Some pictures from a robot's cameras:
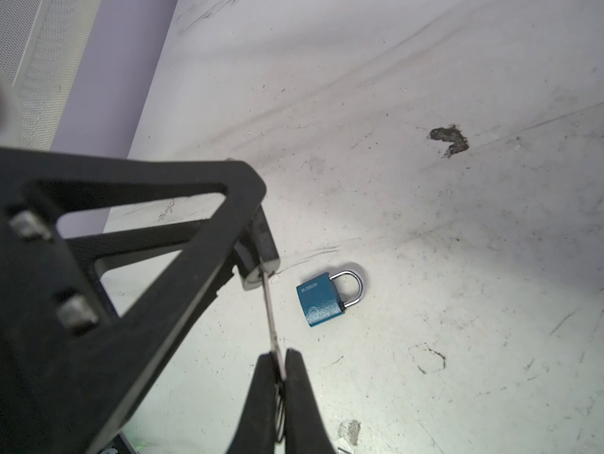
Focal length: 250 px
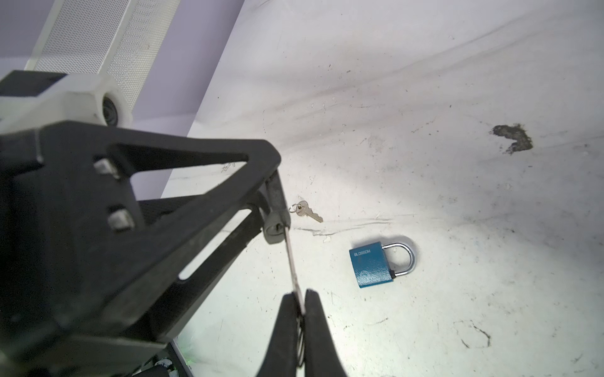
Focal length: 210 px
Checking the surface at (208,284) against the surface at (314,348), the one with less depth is the surface at (314,348).
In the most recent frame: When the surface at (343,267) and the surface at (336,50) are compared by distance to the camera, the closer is the surface at (343,267).
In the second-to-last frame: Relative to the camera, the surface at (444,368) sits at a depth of 205 mm.
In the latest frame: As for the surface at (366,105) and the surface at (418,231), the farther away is the surface at (366,105).
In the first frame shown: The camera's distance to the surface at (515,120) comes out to 213 mm.
